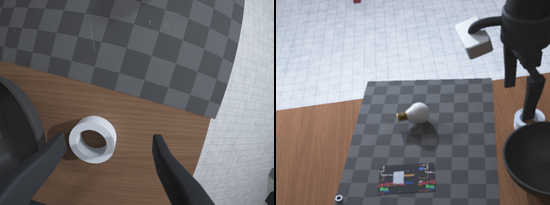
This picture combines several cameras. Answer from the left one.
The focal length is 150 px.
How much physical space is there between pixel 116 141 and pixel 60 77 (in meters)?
0.092

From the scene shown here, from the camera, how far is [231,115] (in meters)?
0.913

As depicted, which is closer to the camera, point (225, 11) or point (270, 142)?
point (225, 11)

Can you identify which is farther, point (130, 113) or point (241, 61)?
point (241, 61)

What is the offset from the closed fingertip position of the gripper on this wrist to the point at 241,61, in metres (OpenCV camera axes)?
(0.710, -0.300, 0.704)

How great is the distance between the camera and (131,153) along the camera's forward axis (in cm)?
17.2

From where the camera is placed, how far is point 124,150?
17.1 centimetres

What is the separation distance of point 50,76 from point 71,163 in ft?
0.358

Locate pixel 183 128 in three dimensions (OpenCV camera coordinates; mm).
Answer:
(53, 29, 167)

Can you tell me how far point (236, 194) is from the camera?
3.711 feet

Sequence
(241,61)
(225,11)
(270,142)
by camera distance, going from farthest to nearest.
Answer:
(270,142), (241,61), (225,11)

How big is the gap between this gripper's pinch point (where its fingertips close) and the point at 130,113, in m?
0.047

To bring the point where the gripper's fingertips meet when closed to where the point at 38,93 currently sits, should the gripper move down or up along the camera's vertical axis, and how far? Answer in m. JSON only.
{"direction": "up", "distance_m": 0.045}

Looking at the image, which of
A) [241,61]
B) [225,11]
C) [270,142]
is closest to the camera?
[225,11]

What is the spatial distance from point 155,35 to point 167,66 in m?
0.033

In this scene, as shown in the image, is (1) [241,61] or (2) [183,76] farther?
(1) [241,61]

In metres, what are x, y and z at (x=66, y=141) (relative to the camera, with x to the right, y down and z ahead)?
(-0.083, 0.046, 0.166)

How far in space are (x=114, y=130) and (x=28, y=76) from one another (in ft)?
0.385

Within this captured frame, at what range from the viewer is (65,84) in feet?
0.493

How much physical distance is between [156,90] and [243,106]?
3.410ft

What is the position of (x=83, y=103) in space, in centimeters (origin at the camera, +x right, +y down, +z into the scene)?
(-5.6, 0.1, 15.6)

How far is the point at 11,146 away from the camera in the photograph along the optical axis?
6.19 inches

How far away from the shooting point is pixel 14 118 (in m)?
0.152

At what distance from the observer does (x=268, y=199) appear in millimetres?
1202

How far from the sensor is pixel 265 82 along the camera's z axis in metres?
0.870

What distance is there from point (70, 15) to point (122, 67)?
0.079m
